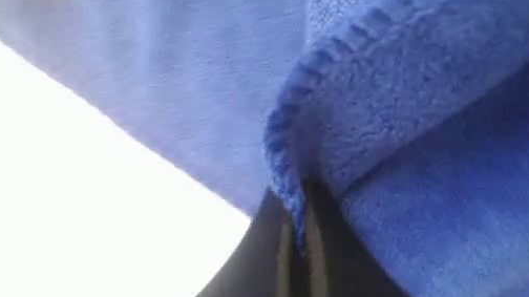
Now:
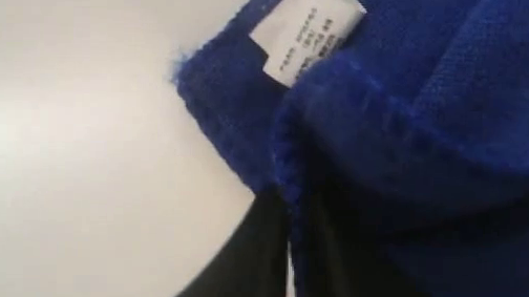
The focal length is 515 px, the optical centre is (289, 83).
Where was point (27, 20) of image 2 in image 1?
out of view
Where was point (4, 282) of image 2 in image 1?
out of view
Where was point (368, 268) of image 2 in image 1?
on the gripper
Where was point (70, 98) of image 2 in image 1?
out of view
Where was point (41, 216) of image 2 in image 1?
out of view
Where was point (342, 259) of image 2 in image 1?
on the gripper
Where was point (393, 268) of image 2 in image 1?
on the gripper
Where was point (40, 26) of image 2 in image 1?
out of view
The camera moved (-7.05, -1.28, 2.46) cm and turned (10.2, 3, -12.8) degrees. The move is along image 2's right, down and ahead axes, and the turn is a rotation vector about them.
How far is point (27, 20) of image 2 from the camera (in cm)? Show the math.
Match in image 1: out of view, so can't triangulate
Depth by eye ≈ 16.7 cm
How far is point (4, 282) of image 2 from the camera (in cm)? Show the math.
Match in image 1: out of view, so can't triangulate
Depth by eye ≈ 17.7 cm
